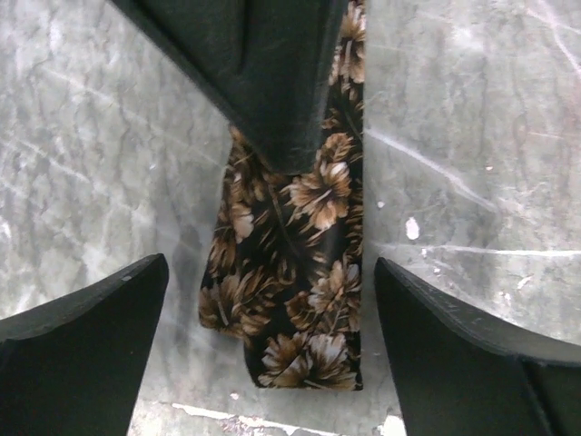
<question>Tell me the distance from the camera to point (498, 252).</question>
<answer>The scene depth at point (498, 252) is 6.0 inches.</answer>
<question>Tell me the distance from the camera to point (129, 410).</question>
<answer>The scene depth at point (129, 410) is 4.6 inches.</answer>
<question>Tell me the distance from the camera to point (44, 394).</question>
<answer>The scene depth at point (44, 394) is 2.9 inches.</answer>
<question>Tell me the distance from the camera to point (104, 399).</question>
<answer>The scene depth at point (104, 399) is 3.9 inches.</answer>
